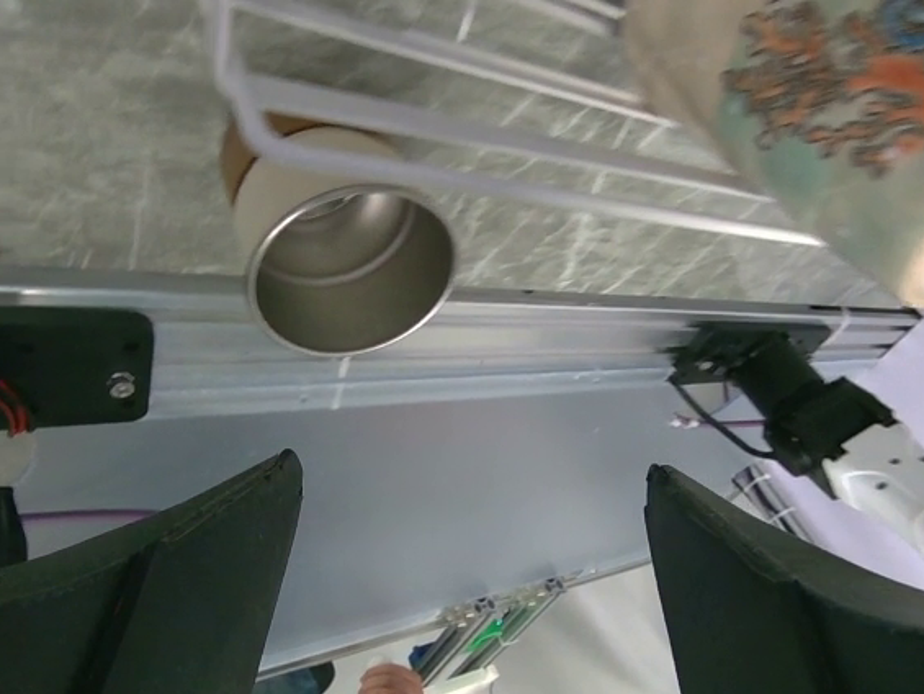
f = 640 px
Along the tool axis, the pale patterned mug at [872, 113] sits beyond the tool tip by 7.7 cm.
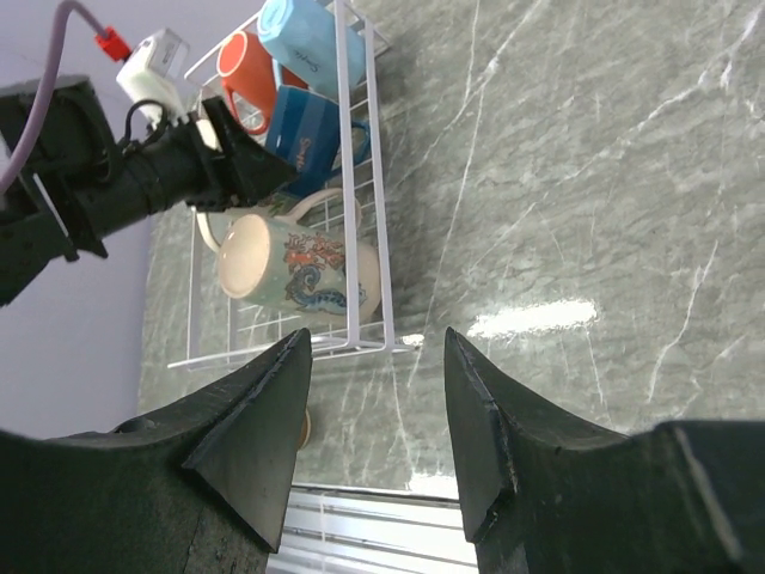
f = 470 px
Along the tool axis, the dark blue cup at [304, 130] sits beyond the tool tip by 36.2 cm.
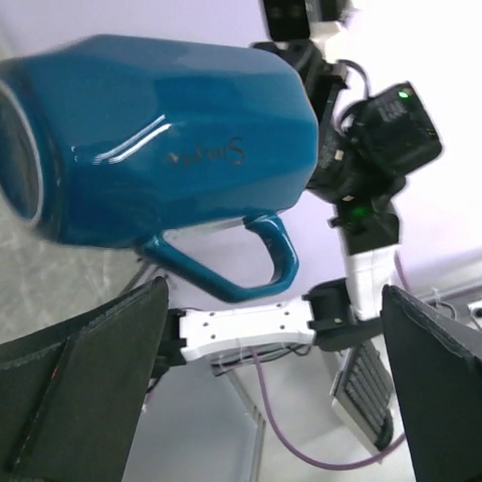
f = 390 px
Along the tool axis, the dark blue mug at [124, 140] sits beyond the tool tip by 2.1 cm.
